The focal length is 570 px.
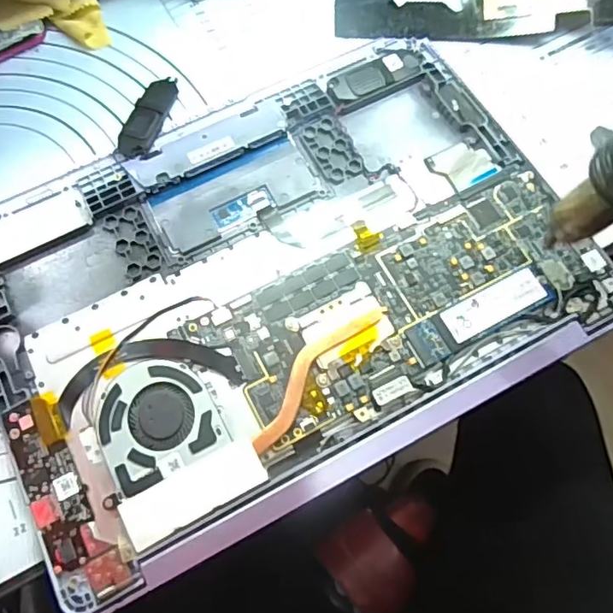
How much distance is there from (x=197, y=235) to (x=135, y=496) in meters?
0.141

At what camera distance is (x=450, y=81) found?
1.182 ft

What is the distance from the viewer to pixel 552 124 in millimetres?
366

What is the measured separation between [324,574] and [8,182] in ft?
1.485

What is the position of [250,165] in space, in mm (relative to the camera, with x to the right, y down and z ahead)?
(-34, -85, 333)

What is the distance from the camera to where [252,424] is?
0.290 meters

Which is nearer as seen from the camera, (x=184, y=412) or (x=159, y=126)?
(x=184, y=412)

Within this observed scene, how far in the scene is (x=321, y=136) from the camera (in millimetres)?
343

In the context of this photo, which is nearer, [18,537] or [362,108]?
[18,537]

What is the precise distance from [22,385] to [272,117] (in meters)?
0.210

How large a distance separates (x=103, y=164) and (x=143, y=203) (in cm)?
3.8

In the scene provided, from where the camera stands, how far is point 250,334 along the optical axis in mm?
303

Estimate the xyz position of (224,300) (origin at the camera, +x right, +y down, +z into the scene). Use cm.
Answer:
(-4.5, -0.4, 30.7)

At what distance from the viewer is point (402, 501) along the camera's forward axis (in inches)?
24.50

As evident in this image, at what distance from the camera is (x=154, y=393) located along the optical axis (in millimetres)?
287

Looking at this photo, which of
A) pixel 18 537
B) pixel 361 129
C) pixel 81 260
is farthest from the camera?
pixel 361 129

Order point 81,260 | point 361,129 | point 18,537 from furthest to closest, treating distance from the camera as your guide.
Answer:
point 361,129
point 81,260
point 18,537

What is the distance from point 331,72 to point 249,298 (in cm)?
16.2

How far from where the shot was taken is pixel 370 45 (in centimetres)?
36.6

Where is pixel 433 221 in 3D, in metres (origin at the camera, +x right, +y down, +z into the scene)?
(0.071, -0.049, 0.330)

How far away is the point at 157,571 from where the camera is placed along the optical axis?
10.62 inches

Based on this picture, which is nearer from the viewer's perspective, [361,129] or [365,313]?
[365,313]

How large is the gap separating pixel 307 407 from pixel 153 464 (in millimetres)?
81
